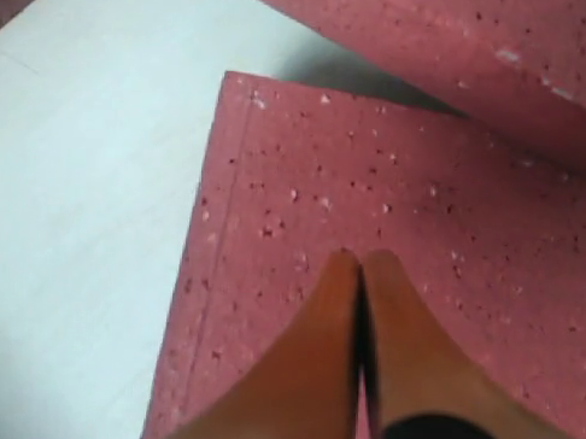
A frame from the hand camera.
Question: Align with the brick @ (513, 245): left or right? Reply in plain English.
Answer: Relative to my fingers, the brick @ (513, 245) is on my right.

Question: how far forward along the gripper's pointing direction is the brick @ (513, 245) relative to the finger tips
Roughly is fine. Reply in plain English.
Answer: The remaining forward travel before the fingers are even with the brick @ (513, 245) is 42 mm.

